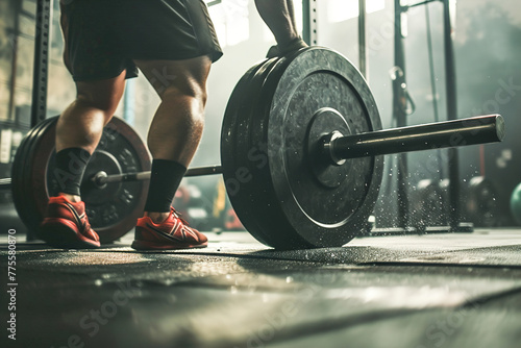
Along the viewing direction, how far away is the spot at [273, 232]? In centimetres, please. 183 cm
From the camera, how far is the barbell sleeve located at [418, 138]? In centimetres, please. 177 cm
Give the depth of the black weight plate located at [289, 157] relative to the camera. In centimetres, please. 183 cm
